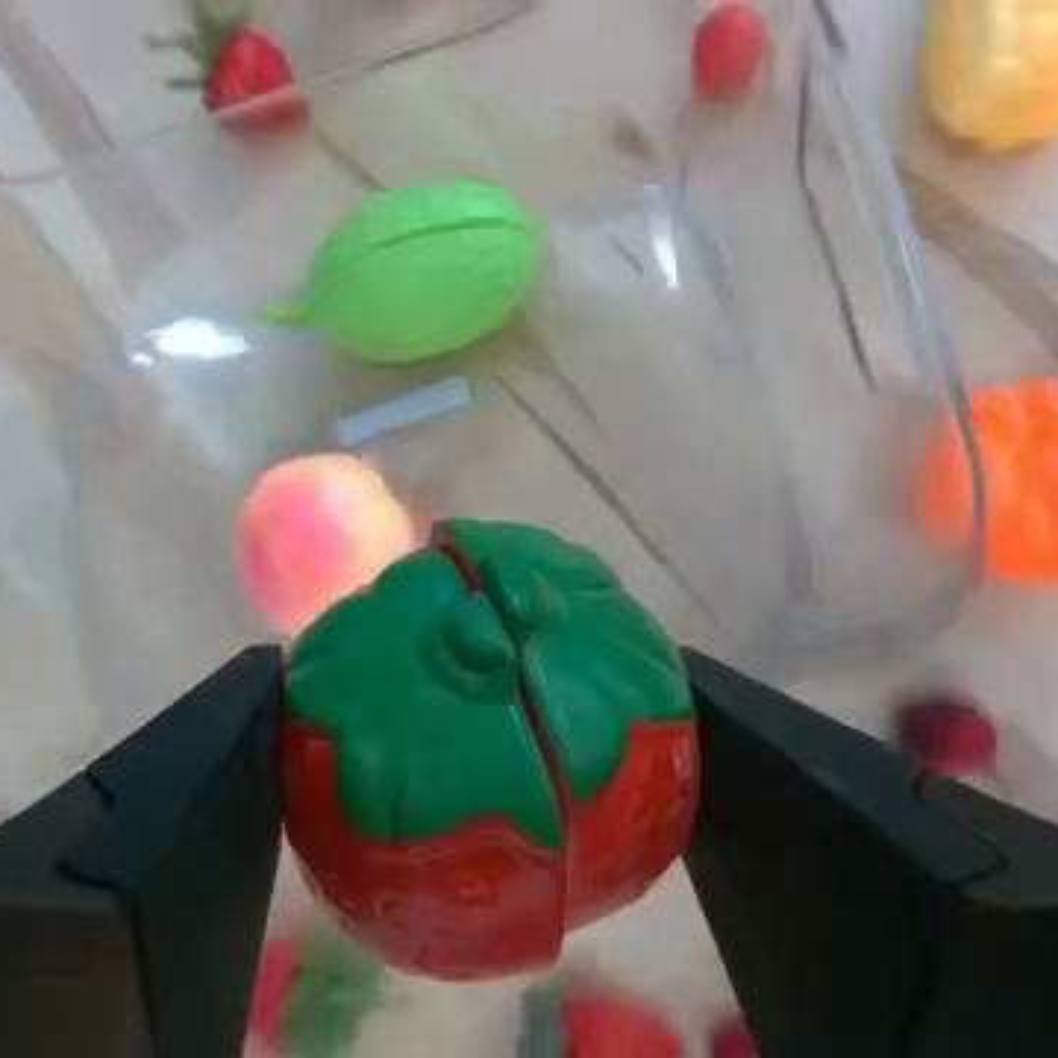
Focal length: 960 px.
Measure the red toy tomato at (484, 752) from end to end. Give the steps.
Real size ≈ 4.2 cm
Opposite edges: (313, 889), (653, 618)
Size in the image = √((653 − 313)² + (889 − 618)²) = 435 px
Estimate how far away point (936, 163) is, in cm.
28.1
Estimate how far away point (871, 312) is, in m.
0.278
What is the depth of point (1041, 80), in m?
0.242
